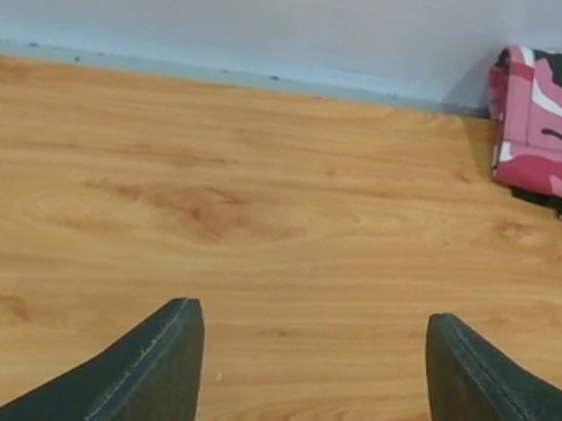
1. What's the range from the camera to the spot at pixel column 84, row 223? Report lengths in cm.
Around 54.8 cm.
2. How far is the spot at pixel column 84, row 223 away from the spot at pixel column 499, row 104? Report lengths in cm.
They're about 45.4 cm apart.
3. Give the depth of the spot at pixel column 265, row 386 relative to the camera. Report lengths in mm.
Close to 518 mm.
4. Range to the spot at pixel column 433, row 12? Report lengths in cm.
Its depth is about 71.0 cm.
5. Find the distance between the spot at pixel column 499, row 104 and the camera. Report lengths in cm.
Around 76.5 cm.
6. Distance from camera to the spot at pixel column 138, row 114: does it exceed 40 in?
no
